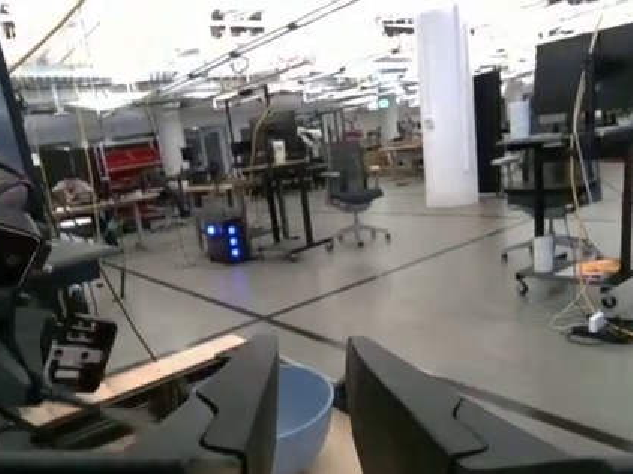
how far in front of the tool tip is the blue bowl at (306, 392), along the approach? 32.2 centimetres
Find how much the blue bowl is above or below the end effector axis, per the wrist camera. 23.1 centimetres down
